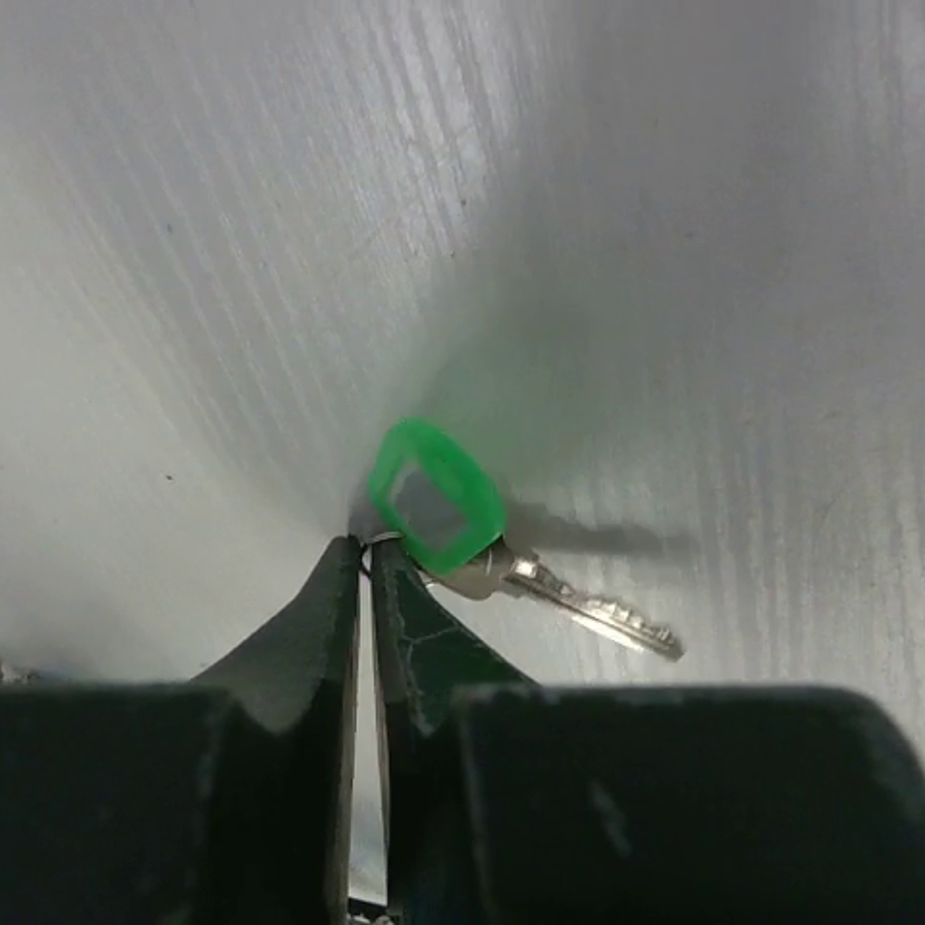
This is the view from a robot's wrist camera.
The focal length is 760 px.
[request] How wide must the gripper open to fit around the green tag at (434, 496)?
[reply] 26 millimetres
[request] Next, the distance between the green tag at (434, 496) and the silver key at (498, 569).
[reply] 20 millimetres
[request] The green tag at (434, 496) — depth?
[reply] 131 millimetres
